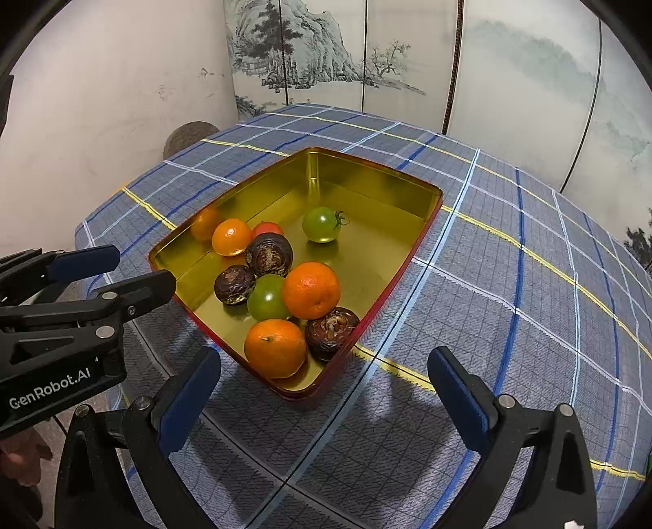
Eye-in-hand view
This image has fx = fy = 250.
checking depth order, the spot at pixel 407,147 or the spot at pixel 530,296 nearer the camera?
The spot at pixel 530,296

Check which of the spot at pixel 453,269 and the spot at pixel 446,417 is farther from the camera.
The spot at pixel 453,269

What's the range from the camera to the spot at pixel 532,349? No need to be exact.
~16cm

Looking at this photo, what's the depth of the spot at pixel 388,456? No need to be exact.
~12cm

